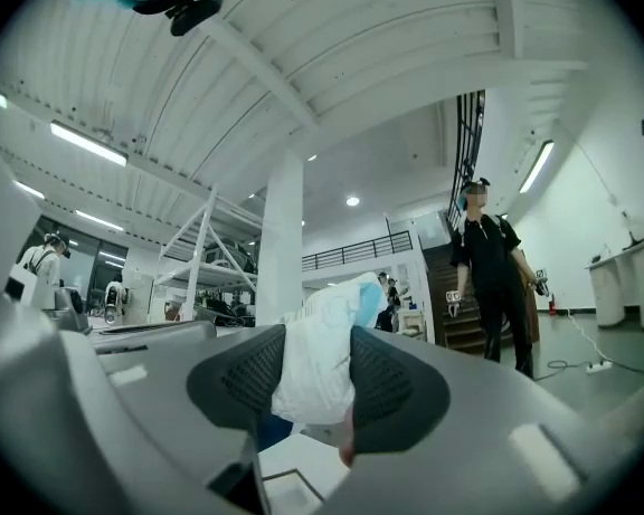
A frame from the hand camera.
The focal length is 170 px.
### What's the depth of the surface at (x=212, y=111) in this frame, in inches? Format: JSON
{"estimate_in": 44.2}

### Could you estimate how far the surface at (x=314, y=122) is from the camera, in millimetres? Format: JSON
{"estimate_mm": 1257}

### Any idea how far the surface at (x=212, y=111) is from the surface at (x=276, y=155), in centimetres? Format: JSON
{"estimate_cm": 81.0}

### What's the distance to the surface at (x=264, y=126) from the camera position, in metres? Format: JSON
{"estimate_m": 1.409}

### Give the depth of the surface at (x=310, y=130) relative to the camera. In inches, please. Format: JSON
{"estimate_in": 52.0}

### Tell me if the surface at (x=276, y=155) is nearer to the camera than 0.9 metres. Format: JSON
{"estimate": false}

